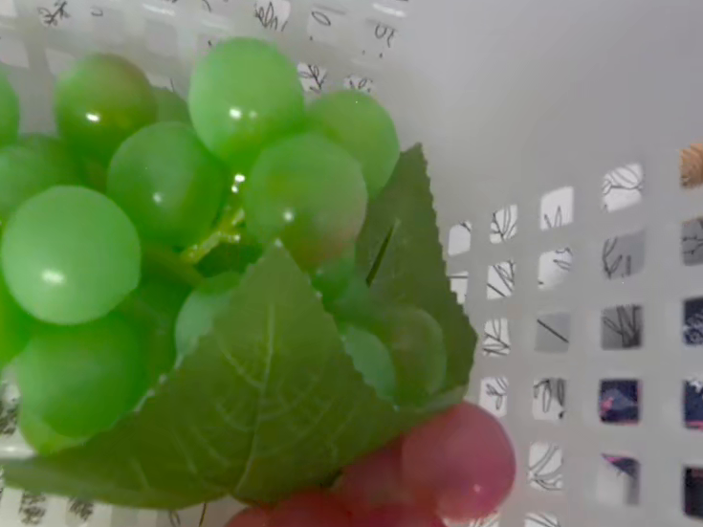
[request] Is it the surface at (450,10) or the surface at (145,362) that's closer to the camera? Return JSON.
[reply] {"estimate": "surface at (145,362)"}
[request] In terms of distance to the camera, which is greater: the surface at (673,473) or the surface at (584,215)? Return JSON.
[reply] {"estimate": "surface at (584,215)"}
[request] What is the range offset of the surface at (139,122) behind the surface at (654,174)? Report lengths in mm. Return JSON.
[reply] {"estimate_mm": 20}
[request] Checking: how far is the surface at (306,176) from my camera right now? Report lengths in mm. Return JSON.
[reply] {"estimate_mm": 99}
